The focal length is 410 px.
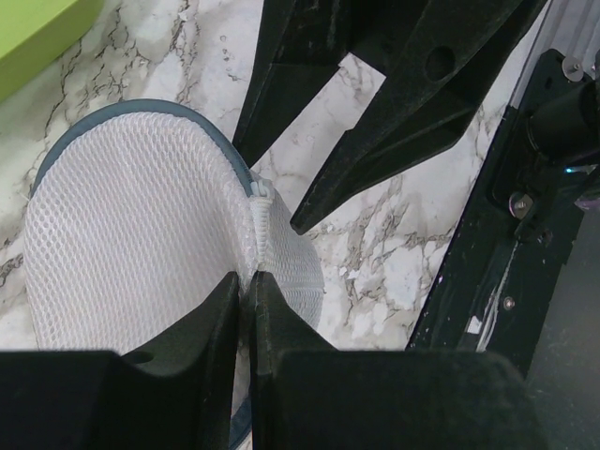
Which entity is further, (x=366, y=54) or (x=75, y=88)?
(x=75, y=88)

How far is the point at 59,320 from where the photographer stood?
0.19m

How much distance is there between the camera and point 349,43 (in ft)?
0.59

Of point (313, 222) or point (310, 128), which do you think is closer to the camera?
point (313, 222)

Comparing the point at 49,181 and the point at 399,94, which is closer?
the point at 399,94

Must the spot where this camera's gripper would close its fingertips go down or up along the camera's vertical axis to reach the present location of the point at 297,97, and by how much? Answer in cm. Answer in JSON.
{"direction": "up", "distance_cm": 7.4}

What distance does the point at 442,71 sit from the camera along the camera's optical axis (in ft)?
0.39

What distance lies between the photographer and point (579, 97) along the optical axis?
0.39m

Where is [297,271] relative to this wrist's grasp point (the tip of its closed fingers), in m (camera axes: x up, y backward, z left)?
(-0.002, -0.047, -0.018)

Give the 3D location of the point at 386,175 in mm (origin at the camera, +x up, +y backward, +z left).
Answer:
(20, -172, -36)

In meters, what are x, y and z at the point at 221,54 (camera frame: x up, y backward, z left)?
(0.145, -0.343, 0.067)

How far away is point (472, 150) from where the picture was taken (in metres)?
0.42

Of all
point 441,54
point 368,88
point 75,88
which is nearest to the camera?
point 441,54

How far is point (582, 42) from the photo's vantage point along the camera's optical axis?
49.5 centimetres

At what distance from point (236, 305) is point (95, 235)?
4.51 inches

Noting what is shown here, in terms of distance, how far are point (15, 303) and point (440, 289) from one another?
0.34m

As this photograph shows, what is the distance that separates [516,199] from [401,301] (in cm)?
16.3

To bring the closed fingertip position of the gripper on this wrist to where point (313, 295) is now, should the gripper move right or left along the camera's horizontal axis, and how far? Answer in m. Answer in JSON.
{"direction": "right", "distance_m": 0.027}

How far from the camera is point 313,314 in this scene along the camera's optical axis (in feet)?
0.72

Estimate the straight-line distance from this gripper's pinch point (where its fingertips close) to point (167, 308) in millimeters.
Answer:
46

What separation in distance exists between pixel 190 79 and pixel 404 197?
21.5 centimetres

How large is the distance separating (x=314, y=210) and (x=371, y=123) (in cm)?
3.9

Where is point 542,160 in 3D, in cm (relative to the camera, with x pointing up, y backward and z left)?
(6.5, -43.2, -24.5)

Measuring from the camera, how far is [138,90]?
0.31 m

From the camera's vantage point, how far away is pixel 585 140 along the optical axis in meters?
0.39

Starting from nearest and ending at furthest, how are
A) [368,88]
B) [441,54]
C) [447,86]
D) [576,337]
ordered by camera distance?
[441,54]
[447,86]
[368,88]
[576,337]

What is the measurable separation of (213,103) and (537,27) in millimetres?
383
